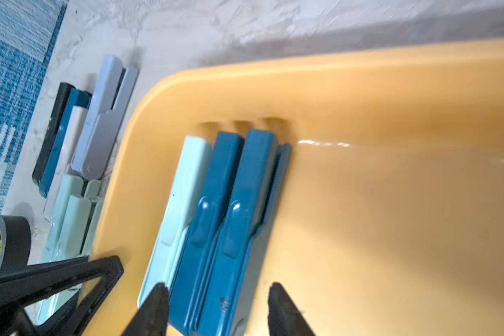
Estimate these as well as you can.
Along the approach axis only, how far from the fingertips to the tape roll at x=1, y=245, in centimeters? 19.4 cm.
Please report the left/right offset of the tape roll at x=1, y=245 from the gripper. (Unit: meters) Left 0.308 m.
